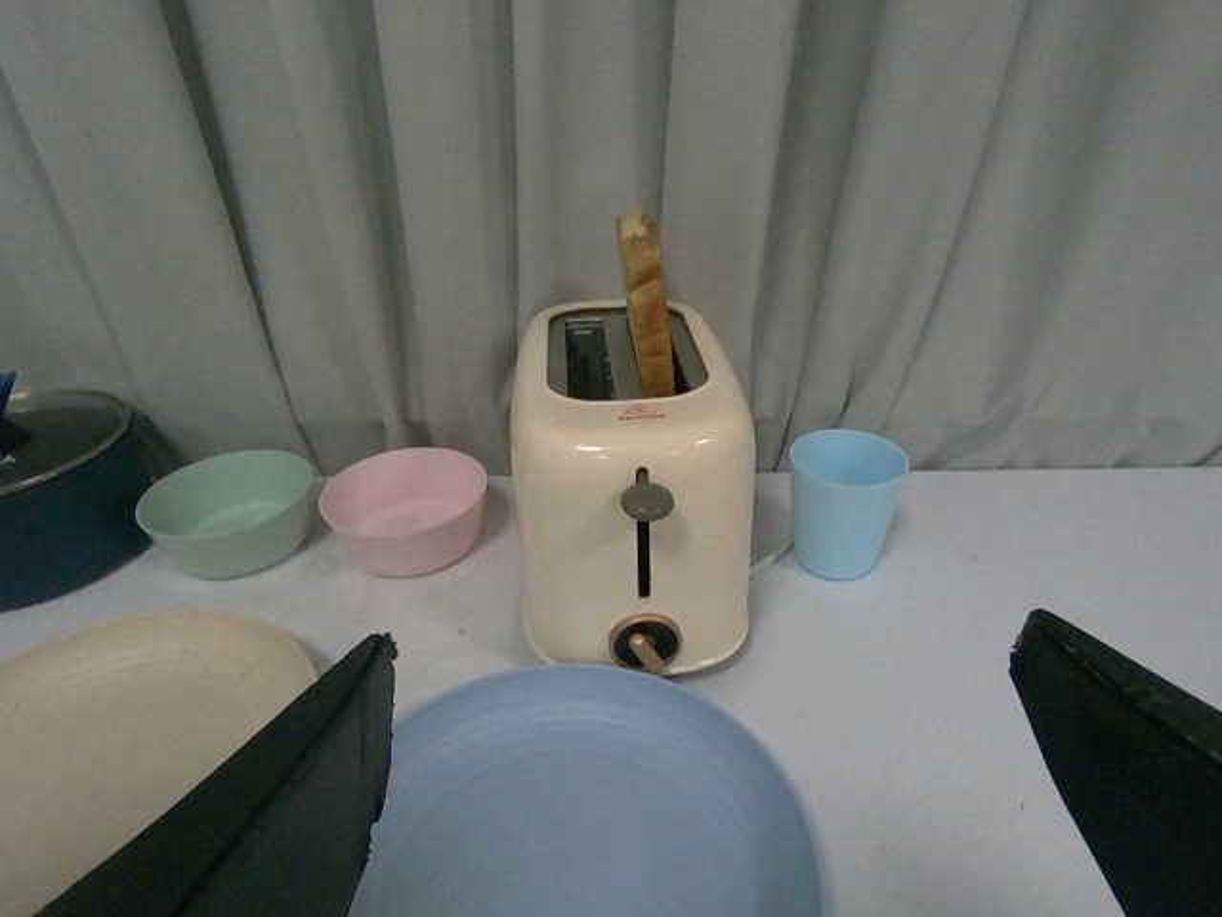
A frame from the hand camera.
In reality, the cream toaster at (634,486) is 4.8 inches wide.
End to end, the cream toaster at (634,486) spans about 7.2 inches.
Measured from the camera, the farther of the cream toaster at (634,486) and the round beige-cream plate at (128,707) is the round beige-cream plate.
